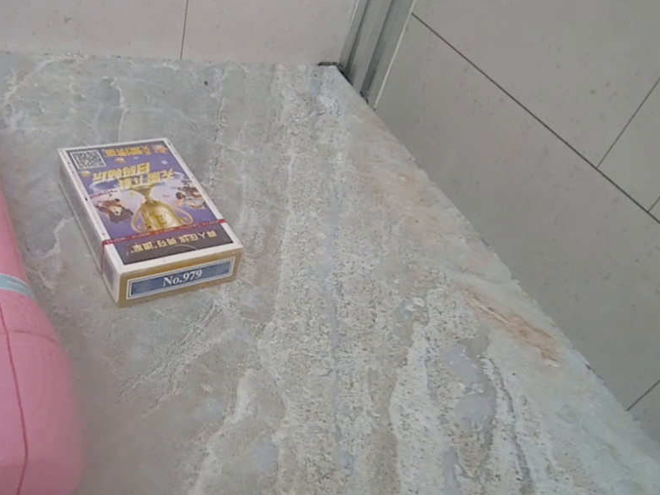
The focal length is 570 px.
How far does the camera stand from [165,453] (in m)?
0.19

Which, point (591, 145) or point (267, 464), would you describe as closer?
point (267, 464)

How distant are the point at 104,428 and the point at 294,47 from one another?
0.37 metres

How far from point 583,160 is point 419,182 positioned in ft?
0.29

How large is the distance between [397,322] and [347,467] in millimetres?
84

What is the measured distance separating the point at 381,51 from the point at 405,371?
29.6 cm

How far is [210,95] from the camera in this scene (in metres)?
0.39

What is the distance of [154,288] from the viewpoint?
0.24m

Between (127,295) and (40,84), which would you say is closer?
(127,295)

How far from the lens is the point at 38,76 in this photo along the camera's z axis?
34.8cm

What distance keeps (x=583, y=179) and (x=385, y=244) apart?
11.5 centimetres

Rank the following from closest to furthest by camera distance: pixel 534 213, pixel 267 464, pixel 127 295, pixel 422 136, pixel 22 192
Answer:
pixel 267 464
pixel 127 295
pixel 22 192
pixel 534 213
pixel 422 136

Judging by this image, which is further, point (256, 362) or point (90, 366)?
point (256, 362)

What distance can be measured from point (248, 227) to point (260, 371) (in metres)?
0.09

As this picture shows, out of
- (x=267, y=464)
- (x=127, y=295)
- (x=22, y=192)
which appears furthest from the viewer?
(x=22, y=192)

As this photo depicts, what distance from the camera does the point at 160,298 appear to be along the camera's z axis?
242 millimetres

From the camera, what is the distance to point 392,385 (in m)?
0.25

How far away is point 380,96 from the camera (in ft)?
1.61

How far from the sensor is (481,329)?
0.29 meters

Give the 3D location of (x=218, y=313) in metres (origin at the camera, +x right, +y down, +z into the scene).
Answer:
(-0.051, 0.028, 0.247)

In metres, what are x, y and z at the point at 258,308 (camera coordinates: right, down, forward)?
(-0.034, 0.027, 0.258)

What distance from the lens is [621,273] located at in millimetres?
335

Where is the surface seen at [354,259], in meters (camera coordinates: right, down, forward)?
(0.010, 0.007, 0.305)
